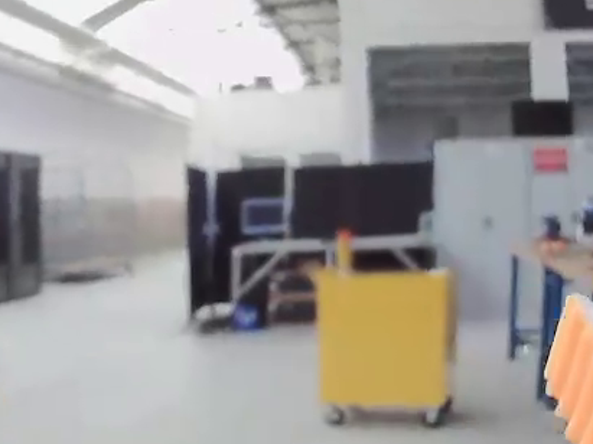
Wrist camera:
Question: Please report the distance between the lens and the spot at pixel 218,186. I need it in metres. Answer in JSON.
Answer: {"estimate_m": 6.879}

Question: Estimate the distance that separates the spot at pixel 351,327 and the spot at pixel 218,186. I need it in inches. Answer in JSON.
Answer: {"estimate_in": 131.0}

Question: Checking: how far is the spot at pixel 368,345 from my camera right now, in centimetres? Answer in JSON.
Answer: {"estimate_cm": 377.1}

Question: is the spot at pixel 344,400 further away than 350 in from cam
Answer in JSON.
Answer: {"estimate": false}

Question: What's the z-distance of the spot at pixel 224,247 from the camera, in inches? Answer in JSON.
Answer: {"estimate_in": 271.0}

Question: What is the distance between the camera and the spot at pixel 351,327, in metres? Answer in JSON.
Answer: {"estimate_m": 3.790}

